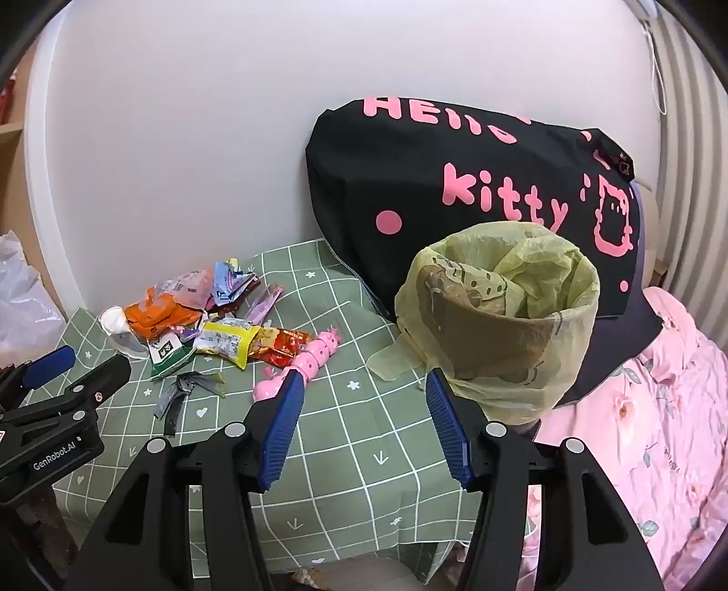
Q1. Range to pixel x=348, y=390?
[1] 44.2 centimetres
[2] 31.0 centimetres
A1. [2]

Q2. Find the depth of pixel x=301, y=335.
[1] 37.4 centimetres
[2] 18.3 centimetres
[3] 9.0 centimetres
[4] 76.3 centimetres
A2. [1]

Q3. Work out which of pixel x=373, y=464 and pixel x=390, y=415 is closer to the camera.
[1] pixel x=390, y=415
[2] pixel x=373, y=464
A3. [2]

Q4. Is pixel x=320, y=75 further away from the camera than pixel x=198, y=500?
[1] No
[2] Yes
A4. [2]

